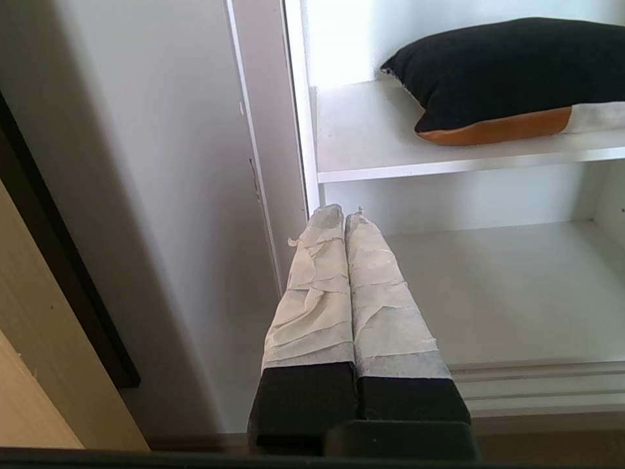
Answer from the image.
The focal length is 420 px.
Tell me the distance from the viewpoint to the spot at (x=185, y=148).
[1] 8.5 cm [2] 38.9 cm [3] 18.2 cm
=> [2] 38.9 cm
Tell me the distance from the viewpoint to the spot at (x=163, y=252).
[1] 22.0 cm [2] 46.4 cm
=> [2] 46.4 cm
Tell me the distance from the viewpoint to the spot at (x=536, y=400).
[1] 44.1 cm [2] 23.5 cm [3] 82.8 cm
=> [3] 82.8 cm
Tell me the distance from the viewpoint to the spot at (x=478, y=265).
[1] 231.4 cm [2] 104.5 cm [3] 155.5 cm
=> [2] 104.5 cm
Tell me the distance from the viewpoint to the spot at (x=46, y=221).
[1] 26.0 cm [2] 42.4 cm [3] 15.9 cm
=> [2] 42.4 cm
